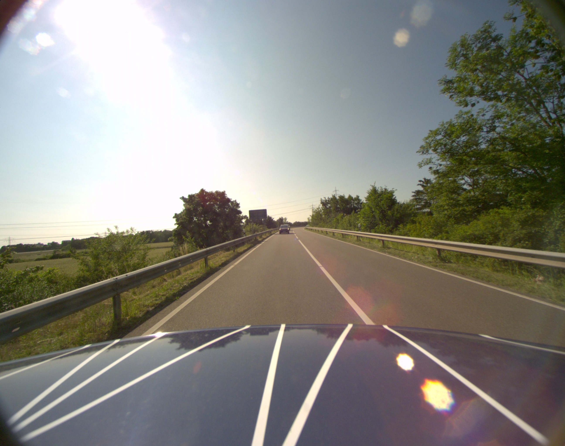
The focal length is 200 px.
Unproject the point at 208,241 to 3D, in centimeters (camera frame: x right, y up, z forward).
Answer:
(-791, -172, 2080)

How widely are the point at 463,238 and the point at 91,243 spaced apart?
17917 mm

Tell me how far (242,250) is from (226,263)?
14.2 ft

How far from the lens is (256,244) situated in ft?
55.5

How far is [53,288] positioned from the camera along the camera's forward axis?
7.16m

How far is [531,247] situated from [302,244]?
11.5 meters

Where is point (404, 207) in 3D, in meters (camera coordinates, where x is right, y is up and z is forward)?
(9.93, 1.48, 16.29)

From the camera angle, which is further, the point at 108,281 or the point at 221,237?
the point at 221,237

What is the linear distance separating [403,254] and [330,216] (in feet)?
98.9

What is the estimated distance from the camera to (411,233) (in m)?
13.3

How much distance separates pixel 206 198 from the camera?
20332 mm

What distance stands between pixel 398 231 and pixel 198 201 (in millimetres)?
17880

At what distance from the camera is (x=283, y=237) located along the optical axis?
2378 cm

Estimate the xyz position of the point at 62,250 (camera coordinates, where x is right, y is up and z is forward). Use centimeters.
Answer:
(-7844, -897, 7027)

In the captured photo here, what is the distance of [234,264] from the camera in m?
8.46

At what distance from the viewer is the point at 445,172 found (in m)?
9.39

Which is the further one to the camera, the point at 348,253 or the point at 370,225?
the point at 370,225

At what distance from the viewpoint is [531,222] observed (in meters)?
6.79

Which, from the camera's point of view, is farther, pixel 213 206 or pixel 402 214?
pixel 213 206

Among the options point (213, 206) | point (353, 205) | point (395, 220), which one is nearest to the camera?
point (395, 220)

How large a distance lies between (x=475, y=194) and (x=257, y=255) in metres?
21.8

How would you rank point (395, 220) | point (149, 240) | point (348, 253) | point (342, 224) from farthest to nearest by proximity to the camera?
point (342, 224) → point (395, 220) → point (149, 240) → point (348, 253)

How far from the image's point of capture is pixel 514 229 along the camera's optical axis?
693 centimetres
